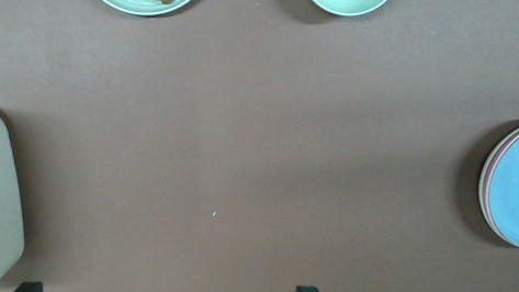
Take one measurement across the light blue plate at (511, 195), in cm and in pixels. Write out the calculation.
Actual size ≈ 15.9 cm
Edges: (511, 133), (511, 243)
Size in the image = 243 − 133 = 110 px
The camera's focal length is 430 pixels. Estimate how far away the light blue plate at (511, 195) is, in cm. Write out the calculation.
Distance = focal length × actual size ÷ size in the image = 430 × 15.9 ÷ 110 = 62.2 cm
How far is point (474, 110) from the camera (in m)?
0.61
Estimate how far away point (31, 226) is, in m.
0.65
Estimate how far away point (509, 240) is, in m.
0.60
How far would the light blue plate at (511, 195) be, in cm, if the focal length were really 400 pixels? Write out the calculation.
Distance = focal length × actual size ÷ size in the image = 400 × 15.9 ÷ 110 = 57.8 cm
